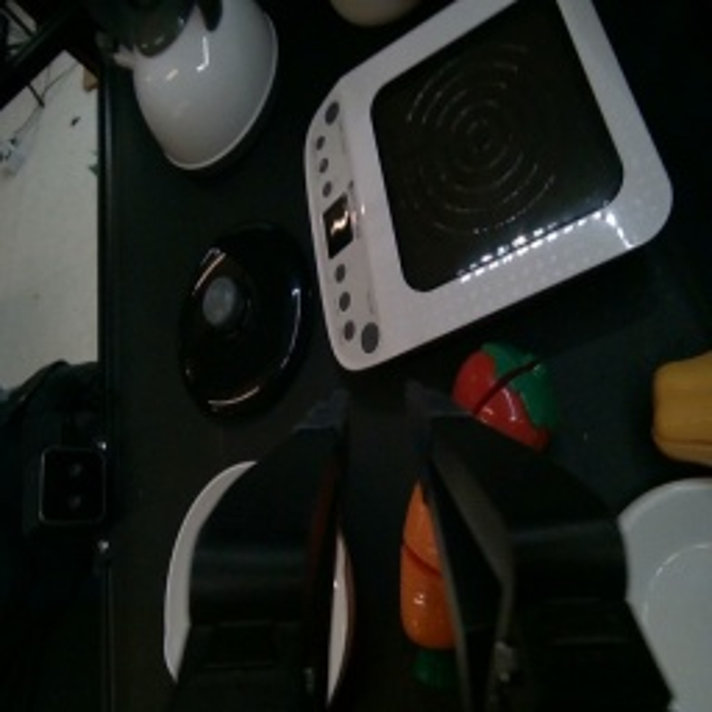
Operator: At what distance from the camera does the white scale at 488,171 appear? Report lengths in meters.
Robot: Maybe 0.250 m.
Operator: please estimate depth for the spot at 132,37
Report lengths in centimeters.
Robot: 34.4 cm.
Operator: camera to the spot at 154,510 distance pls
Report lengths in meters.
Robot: Roughly 0.327 m.
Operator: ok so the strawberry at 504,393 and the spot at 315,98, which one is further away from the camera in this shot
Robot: Looks like the spot at 315,98.
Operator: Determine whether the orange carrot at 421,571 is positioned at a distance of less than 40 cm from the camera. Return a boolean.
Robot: True
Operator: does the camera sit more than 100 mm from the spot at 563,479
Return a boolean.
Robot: False
